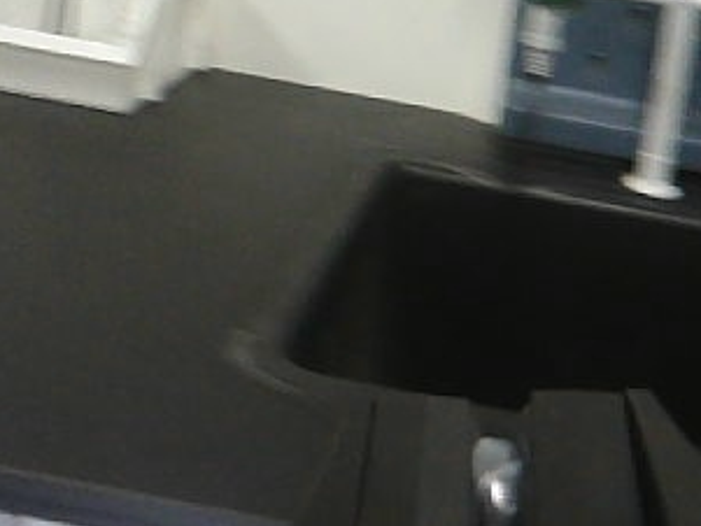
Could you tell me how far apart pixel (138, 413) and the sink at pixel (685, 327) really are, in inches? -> Roughly 21.8 inches.
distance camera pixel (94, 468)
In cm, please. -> Roughly 59.6 centimetres.
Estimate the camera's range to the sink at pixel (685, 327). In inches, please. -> Roughly 39.8 inches.
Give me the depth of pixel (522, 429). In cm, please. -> Roughly 11.4 centimetres.
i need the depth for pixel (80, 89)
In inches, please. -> Roughly 42.1 inches.
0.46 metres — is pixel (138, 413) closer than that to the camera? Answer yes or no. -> No.
